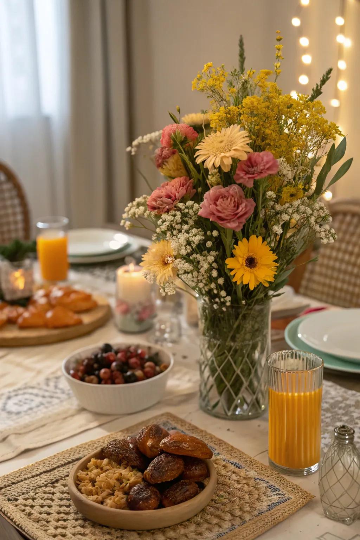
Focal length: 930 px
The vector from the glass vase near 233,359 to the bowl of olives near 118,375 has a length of 15.7 centimetres.
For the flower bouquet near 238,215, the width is 24.3 centimetres.
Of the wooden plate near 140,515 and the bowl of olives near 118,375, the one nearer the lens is the wooden plate.
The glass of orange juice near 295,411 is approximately 5.8 centimetres in width.
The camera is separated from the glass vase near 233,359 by 118.3 centimetres.
